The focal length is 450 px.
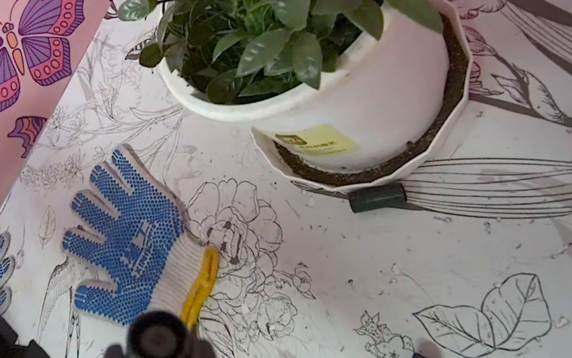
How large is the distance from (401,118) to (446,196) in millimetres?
57

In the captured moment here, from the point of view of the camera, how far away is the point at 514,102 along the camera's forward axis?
33.2cm

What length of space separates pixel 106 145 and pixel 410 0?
414 mm

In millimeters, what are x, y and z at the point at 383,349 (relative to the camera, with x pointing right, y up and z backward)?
(53, -95, -325)

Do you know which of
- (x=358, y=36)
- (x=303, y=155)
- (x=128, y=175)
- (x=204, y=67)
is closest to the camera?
(x=358, y=36)

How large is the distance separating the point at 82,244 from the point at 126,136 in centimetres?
12.3

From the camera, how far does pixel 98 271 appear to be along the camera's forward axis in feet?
1.492

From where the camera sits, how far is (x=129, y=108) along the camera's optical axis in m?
0.507

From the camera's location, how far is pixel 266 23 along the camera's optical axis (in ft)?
0.715

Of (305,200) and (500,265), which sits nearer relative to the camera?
(500,265)

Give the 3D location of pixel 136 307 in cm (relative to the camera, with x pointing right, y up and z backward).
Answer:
(-13.7, -11.0, -41.4)

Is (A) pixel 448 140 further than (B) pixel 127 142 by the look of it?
No

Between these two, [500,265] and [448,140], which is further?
[448,140]

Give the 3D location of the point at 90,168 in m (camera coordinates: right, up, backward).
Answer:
(-0.230, 0.009, -0.509)

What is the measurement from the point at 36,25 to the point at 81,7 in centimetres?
7.8

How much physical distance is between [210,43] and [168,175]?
0.709ft

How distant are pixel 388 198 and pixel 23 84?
1.805 feet

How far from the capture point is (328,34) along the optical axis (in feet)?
0.703

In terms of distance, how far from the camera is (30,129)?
650mm

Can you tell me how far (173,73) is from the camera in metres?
0.275

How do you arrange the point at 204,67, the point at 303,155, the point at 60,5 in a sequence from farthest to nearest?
the point at 60,5
the point at 303,155
the point at 204,67

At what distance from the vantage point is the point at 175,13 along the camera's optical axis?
24.4cm

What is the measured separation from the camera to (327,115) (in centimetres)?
26.8
